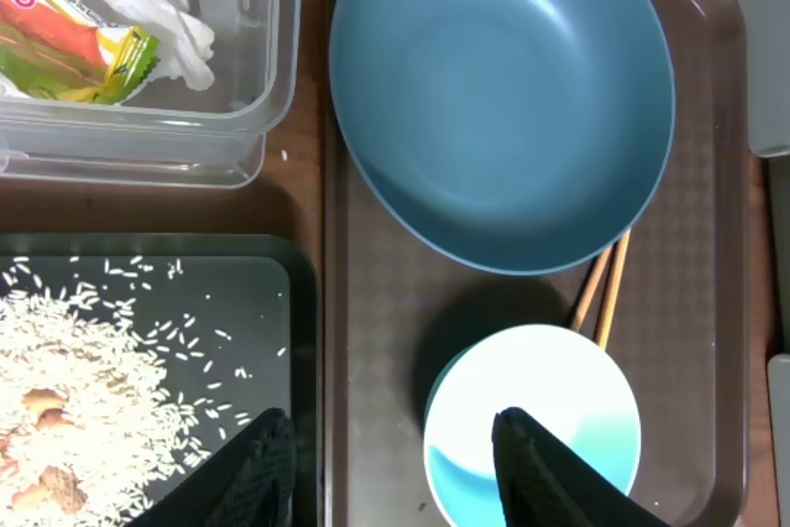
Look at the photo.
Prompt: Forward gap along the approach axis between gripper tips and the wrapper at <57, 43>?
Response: About 0.123m.

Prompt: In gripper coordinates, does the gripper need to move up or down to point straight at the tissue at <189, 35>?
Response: Up.

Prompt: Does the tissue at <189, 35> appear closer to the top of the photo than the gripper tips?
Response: Yes.

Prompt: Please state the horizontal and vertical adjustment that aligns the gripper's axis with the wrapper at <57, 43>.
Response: 0.124m left, then 0.069m up.

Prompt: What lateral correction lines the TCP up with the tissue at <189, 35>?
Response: 0.086m left.

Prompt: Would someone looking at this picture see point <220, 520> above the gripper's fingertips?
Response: No.

